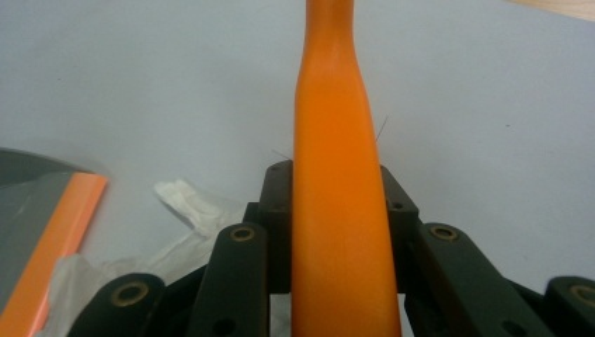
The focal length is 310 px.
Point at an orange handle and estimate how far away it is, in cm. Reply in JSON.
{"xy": [344, 284], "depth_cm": 6.6}
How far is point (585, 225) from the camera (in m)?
0.13
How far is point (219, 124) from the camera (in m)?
0.18
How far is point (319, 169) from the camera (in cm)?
8.1
